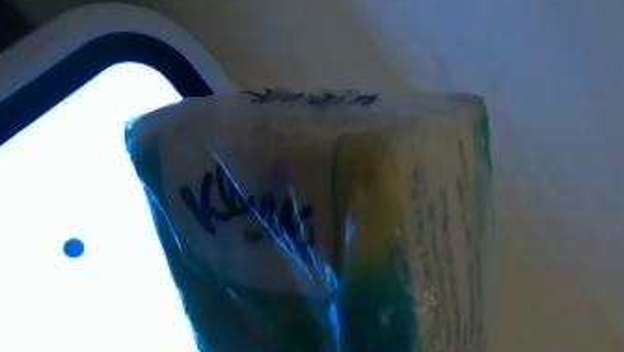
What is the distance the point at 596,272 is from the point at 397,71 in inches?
3.66

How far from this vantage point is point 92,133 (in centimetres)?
14.0

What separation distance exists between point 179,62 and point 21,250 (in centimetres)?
5.5

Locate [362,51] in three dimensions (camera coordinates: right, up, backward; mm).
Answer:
(15, 36, -179)

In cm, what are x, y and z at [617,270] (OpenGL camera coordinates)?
(9.9, -3.0, -18.4)

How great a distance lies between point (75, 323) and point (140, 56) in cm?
6.1

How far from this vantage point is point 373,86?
18.5cm

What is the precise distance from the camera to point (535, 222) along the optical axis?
18.7cm

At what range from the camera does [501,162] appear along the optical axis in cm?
17.9

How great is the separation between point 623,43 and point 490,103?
39 millimetres

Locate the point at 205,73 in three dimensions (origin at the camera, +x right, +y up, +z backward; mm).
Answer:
(-25, 25, -156)

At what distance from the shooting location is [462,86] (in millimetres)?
170

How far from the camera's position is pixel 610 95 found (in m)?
0.151

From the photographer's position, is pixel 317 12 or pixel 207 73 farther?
pixel 317 12

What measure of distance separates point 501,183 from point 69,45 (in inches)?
4.84

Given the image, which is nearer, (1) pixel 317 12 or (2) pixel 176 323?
(2) pixel 176 323

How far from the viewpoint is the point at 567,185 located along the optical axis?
174mm

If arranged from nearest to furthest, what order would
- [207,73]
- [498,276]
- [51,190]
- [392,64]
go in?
[51,190] < [207,73] < [392,64] < [498,276]

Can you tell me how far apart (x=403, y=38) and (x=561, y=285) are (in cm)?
10.1

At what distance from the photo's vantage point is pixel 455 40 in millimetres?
163

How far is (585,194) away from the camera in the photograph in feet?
0.566

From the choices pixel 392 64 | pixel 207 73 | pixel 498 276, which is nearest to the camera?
pixel 207 73
